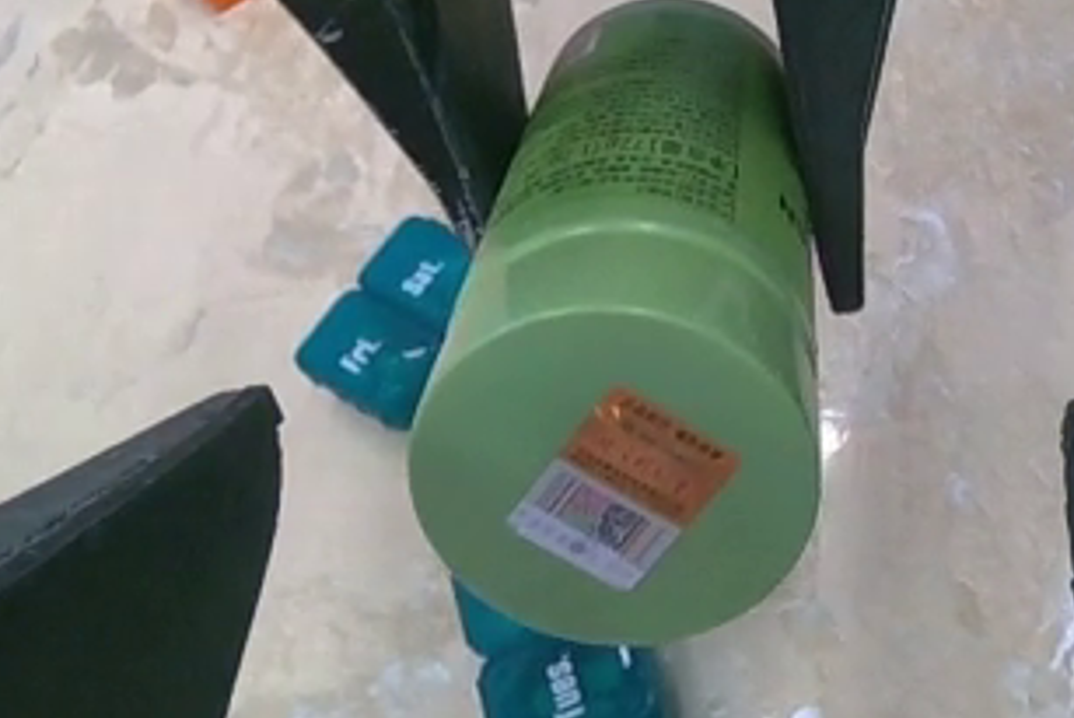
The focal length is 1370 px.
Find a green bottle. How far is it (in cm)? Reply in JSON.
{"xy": [617, 443], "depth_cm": 15.9}
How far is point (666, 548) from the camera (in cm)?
16.5
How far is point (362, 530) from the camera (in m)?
0.381
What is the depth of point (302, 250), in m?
0.442
